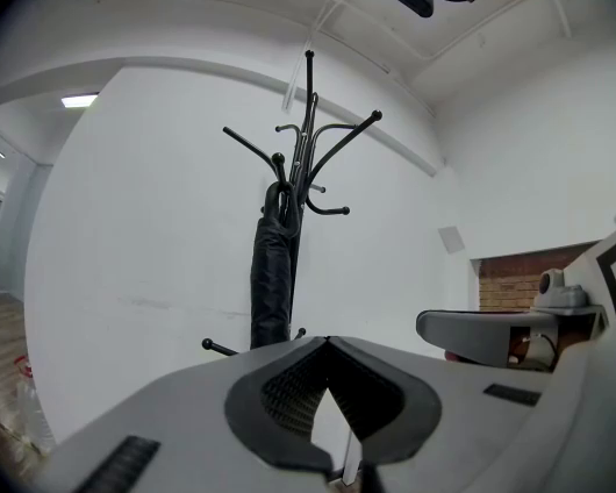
**Question:** Estimate depth: the rack seen at (306, 158). No need to be exact. Reply in plain English.
**Answer:** The camera is separated from the rack seen at (306, 158) by 398 mm.

**Question:** What's the depth of the point at (413, 178) in this frame? No need to be exact. Reply in plain English.
**Answer:** The point at (413, 178) appears at a camera distance of 1197 mm.

**Question:** Give me the depth of the umbrella seen at (271, 276). No need to be exact. Reply in plain English.
**Answer:** The photo places the umbrella seen at (271, 276) at a depth of 278 mm.

**Question:** The point at (373, 138) — depth? No need to be exact. Reply in plain English.
**Answer:** The point at (373, 138) is at a depth of 1105 mm.

**Question:** Which of the point at (272, 116) and the point at (414, 255) is at the greater distance from the camera? Reply in plain English.
**Answer:** Depth comparison of the point at (272, 116) and the point at (414, 255): the farther is the point at (414, 255).

**Question:** how far between the umbrella seen at (271, 276) and the point at (406, 268)
No need to be exact. Reply in plain English.
**Answer:** The direct distance between the umbrella seen at (271, 276) and the point at (406, 268) works out to 947 mm.

